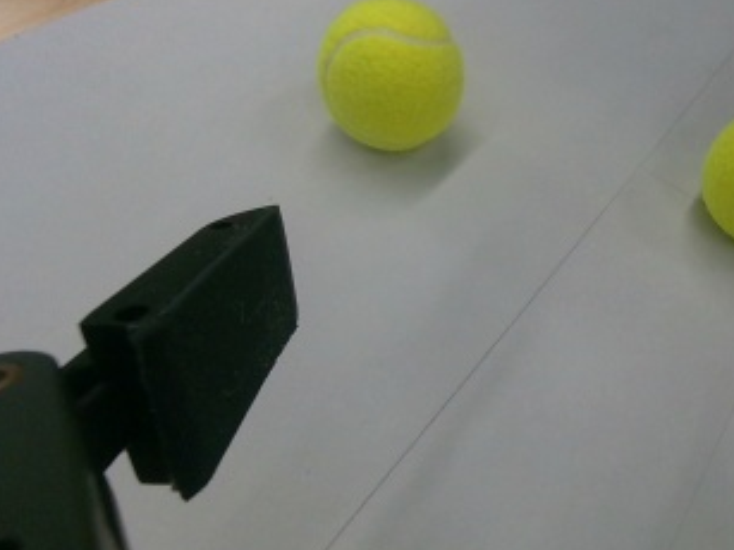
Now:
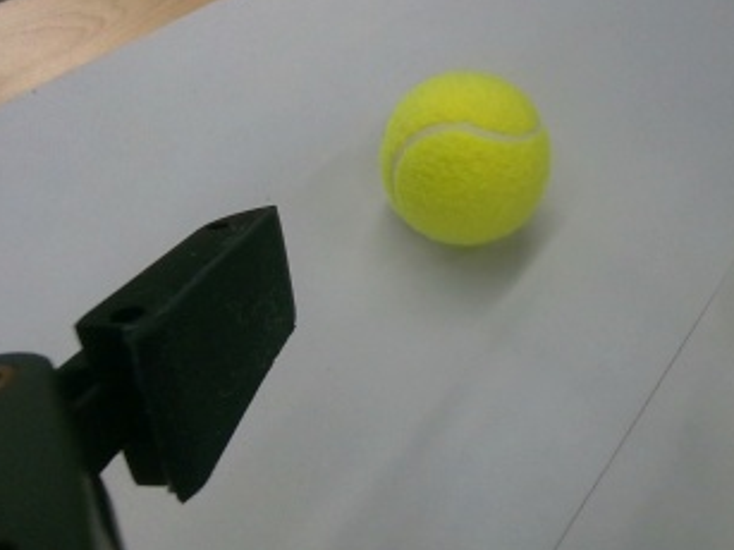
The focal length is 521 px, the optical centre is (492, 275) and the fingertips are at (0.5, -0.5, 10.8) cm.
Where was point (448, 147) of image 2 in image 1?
[368, 46]
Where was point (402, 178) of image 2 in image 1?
[333, 79]
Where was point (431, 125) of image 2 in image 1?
[354, 31]
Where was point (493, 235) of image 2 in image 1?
[419, 139]
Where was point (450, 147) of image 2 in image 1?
[370, 46]
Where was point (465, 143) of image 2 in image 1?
[382, 43]
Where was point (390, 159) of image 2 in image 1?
[323, 66]
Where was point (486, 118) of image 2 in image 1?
[401, 24]
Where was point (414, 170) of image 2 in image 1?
[342, 70]
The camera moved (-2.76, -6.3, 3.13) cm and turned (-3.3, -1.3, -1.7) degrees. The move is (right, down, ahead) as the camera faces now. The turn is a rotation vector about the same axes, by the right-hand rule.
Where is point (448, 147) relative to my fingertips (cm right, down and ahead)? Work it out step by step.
Same point in image 1: (368, 46)
Lens distortion: small
Without the rotation = (368, 46) rotated by (3.3, 1.3, 1.7) degrees = (385, 7)
Shift in y = 7 - 147 = -140 px
Pixels from centre = 7 - 275 = -268 px
Depth = (focal length * move down - pixels from centre * move ahead) / shift = (521 * (-6.3) - (-268) * 3.13) / (-140) = (-3282.3 - (-838.84)) / (-140) = -2443.46 / (-140) = 17.5 cm
Right of the camera = (x - centre x) * depth / focal length = (448 - 492) * 17.5 / 521 = -1.5 cm
Down from the camera = (y - centre y) * depth / focal length = (147 - 275) * 17.5 / 521 = -4.3 cm
From the fingertips = (right, down, depth) - fingertips = (-1.5, -4.3, 17.5) - (0.5, -0.5, 10.8) = (-2.0, -3.8, 6.7) cm
Between the fingers? no
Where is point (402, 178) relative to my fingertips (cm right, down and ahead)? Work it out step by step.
Same point in image 1: (333, 79)
Lens distortion: small
Without the rotation = (333, 79) rotated by (3.3, 1.3, 1.7) degrees = (349, 41)
Shift in y = 41 - 178 = -137 px
Pixels from centre = 41 - 275 = -234 px
Depth = (focal length * move down - pixels from centre * move ahead) / shift = (521 * (-6.3) - (-234) * 3.13) / (-137) = (-3282.3 - (-732.42)) / (-137) = -2549.88 / (-137) = 18.6 cm
Right of the camera = (x - centre x) * depth / focal length = (402 - 492) * 18.6 / 521 = -3.2 cm
Down from the camera = (y - centre y) * depth / focal length = (178 - 275) * 18.6 / 521 = -3.5 cm
From the fingertips = (right, down, depth) - fingertips = (-3.2, -3.5, 18.6) - (0.5, -0.5, 10.8) = (-3.7, -3.0, 7.8) cm
Between the fingers? no
